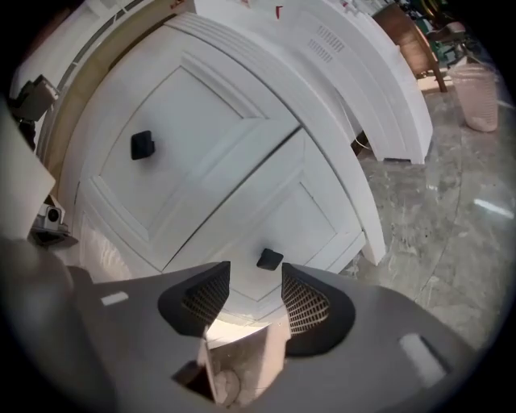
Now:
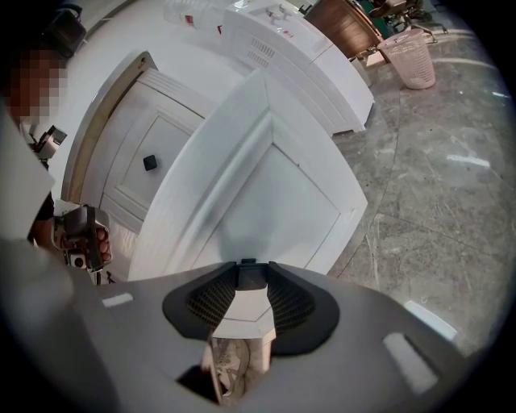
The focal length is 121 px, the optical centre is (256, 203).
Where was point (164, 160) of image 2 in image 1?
[167, 141]
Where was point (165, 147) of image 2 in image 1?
[175, 117]
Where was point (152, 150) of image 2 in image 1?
[154, 120]
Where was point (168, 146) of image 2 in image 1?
[180, 116]
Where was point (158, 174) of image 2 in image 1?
[154, 169]
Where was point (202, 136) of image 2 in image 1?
moved
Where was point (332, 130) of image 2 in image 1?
[385, 153]
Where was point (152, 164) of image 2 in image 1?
[145, 150]
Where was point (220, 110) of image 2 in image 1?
moved
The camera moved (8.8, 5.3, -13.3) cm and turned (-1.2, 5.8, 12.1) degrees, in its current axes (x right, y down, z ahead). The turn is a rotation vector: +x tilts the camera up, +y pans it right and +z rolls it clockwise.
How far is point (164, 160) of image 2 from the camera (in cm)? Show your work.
Same point in image 1: (167, 141)
Lens distortion: too large to triangulate
Depth ≈ 23.8 cm
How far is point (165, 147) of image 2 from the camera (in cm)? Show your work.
Same point in image 1: (175, 117)
Lens distortion: too large to triangulate
Depth ≈ 23.2 cm
